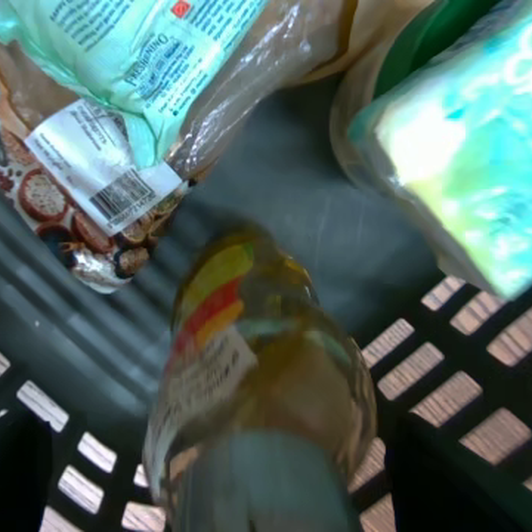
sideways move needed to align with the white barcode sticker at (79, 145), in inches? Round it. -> 2 inches left
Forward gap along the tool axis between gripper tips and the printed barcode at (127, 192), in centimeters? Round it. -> ~11 centimeters
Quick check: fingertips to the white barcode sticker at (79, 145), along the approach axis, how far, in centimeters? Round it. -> ~11 centimeters
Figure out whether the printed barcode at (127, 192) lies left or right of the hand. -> left
